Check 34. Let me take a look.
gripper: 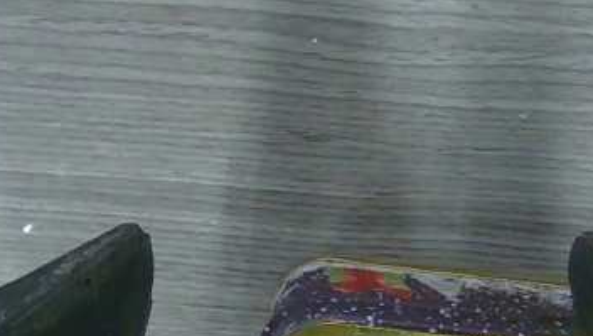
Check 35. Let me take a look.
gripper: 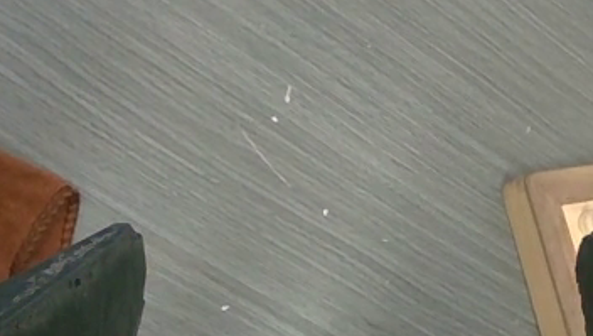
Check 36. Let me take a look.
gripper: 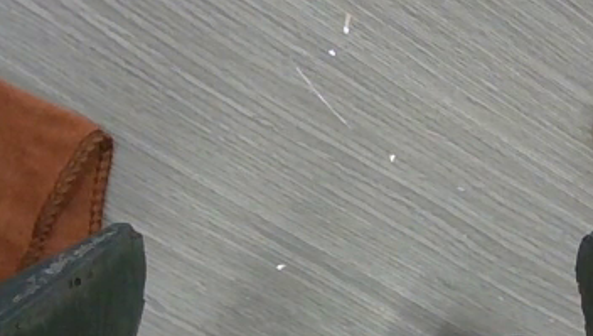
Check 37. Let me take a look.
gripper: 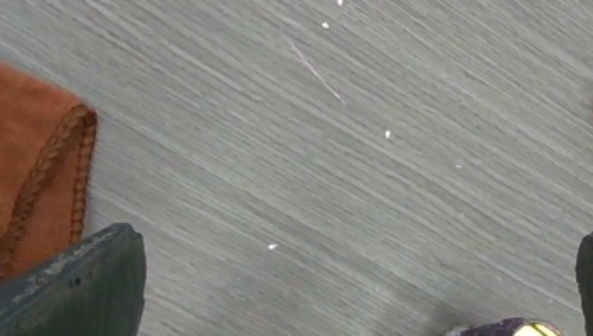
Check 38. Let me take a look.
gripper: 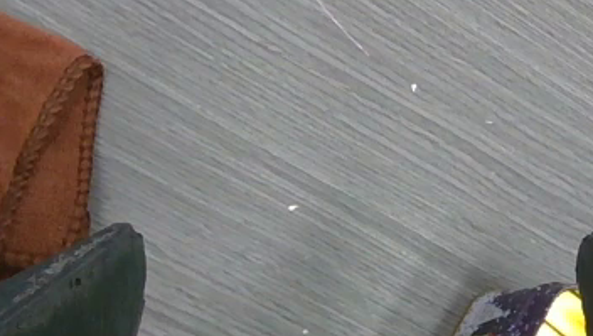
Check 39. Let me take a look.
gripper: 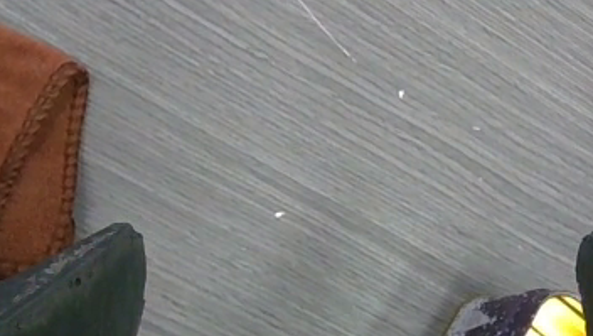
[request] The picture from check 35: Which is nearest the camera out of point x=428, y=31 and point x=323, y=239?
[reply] point x=323, y=239
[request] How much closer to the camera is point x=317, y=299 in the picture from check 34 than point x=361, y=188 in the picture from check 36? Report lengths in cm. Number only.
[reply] 16.0
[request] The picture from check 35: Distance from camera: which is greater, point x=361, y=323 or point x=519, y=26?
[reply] point x=519, y=26
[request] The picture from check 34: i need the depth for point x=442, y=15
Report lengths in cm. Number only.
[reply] 18.6
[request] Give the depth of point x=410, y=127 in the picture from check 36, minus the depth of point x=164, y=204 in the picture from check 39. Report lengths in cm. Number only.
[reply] 7.2
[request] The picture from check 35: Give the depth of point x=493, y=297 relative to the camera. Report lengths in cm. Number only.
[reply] 40.1
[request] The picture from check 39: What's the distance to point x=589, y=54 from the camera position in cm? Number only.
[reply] 32.8
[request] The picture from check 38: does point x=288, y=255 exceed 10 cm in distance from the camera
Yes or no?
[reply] yes
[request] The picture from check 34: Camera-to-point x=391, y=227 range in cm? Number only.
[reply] 19.1
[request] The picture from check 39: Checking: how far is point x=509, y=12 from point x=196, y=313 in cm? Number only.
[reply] 18.8
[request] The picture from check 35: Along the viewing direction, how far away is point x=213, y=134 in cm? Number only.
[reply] 37.1
